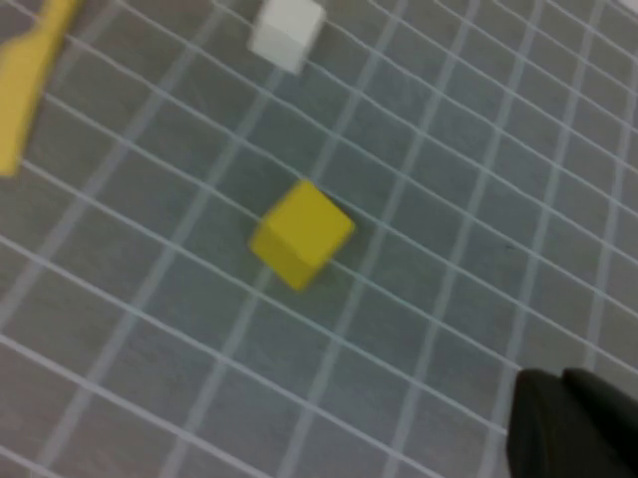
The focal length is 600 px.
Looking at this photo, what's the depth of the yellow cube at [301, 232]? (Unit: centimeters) Estimated at 29 centimeters.
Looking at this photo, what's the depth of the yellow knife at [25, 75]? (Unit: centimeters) Estimated at 31 centimeters.
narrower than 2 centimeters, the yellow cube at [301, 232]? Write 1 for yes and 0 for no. 0
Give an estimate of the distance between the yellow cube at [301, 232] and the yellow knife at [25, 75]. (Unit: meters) They're about 0.16 meters apart.
